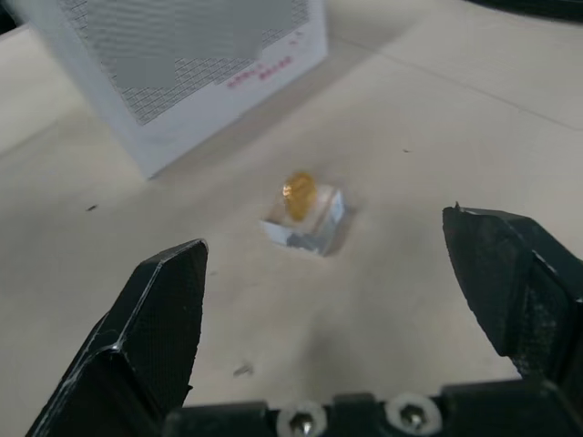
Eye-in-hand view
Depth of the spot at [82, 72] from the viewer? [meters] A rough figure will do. About 0.17 meters.
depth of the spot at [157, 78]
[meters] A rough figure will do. About 0.19 meters.
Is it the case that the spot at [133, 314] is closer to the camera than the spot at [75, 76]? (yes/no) Yes.
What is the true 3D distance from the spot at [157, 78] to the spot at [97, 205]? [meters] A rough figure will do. About 0.09 meters.
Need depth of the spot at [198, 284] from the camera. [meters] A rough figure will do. About 0.09 meters.
